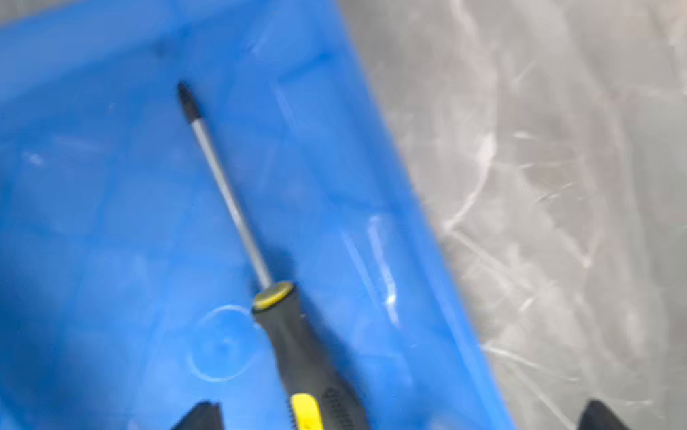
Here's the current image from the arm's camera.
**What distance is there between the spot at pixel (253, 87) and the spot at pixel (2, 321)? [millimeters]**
100

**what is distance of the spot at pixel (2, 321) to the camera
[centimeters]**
15.3

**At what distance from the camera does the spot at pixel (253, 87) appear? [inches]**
6.7

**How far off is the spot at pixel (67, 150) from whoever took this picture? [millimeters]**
153

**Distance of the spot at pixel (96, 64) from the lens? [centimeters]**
10.7

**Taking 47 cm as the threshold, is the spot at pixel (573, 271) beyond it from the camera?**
No

